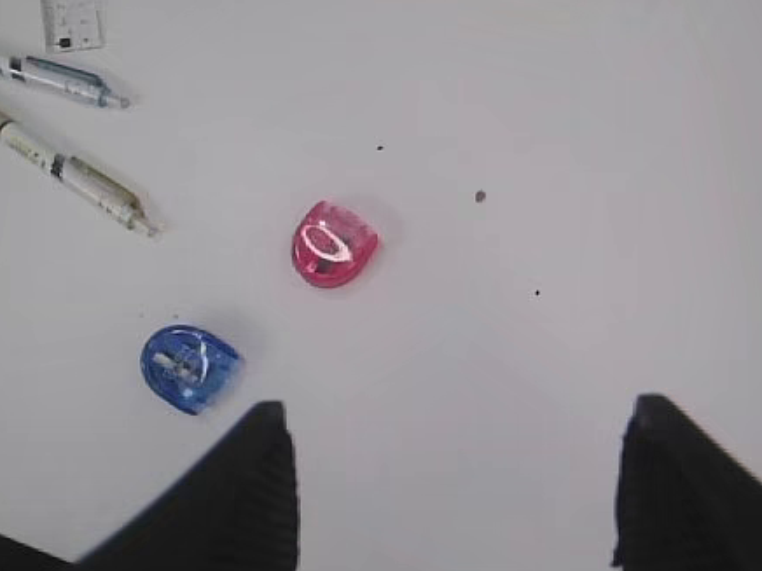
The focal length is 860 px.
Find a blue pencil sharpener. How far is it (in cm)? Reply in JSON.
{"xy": [187, 364], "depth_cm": 40.8}
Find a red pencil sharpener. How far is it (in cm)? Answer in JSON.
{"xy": [336, 245], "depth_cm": 42.0}
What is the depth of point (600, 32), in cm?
46.9
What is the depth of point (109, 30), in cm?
46.2
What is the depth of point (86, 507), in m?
0.411
